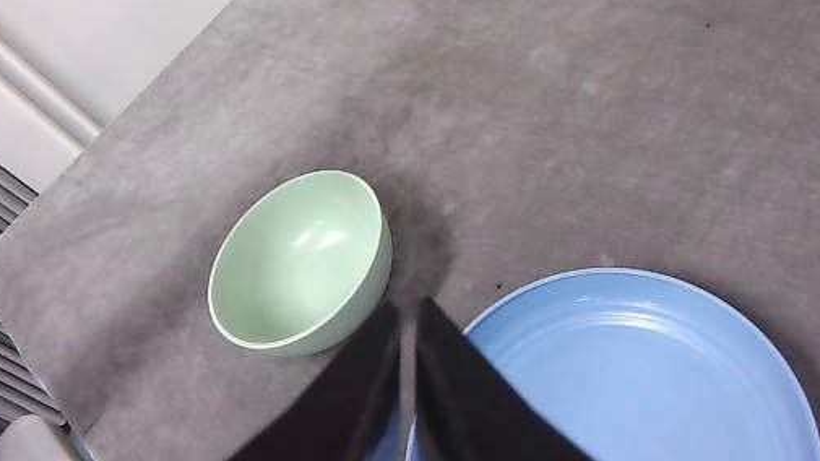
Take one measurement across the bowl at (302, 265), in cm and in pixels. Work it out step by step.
Physical size ≈ 13.7 cm
Edges: (231, 339), (376, 195)
Size in pixels = √((376 - 231)² + (339 - 195)²) = 204 px
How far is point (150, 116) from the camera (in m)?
0.813
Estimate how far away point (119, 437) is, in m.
0.536
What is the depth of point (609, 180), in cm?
47.7
